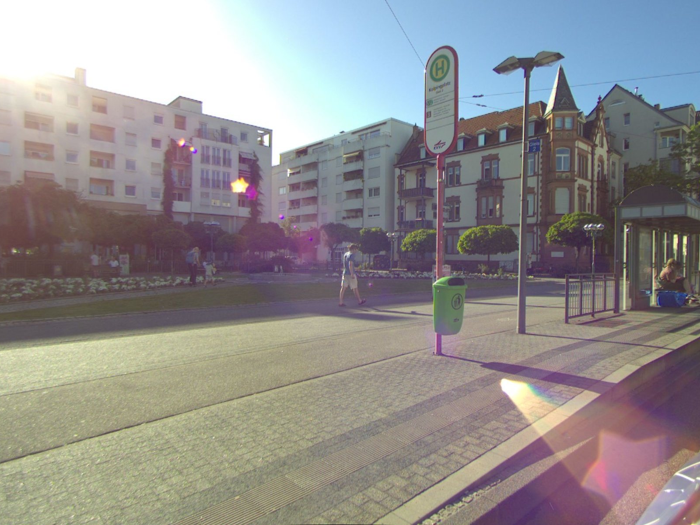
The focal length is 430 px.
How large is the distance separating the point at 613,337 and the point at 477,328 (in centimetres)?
210

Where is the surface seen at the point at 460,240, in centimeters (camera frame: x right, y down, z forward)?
(1070, -206, 4243)

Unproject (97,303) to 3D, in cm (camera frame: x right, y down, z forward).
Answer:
(-709, 111, 1202)

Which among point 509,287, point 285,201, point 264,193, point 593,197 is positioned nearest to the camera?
point 509,287

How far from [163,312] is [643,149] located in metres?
57.9

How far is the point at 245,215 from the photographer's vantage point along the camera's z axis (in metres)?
57.9

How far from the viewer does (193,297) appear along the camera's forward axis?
559 inches

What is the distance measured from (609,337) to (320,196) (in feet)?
217

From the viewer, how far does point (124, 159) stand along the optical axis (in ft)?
156

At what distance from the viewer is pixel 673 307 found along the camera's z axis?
11.1 m

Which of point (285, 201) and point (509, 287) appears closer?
point (509, 287)

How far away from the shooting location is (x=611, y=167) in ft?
164

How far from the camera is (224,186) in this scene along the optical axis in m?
54.7

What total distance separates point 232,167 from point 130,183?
491 inches

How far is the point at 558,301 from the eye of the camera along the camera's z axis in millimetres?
14117

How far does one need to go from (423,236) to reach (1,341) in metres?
41.5

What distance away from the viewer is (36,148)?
43.5 metres

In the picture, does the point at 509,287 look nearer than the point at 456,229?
Yes

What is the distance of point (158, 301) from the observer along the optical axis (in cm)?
1300

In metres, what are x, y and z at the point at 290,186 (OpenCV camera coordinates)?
(-10.74, -13.25, 77.83)

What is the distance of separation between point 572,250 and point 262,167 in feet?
128

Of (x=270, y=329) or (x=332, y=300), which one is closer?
(x=270, y=329)

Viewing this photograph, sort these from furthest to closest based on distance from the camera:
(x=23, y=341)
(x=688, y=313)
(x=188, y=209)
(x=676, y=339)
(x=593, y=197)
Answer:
(x=188, y=209), (x=593, y=197), (x=688, y=313), (x=23, y=341), (x=676, y=339)
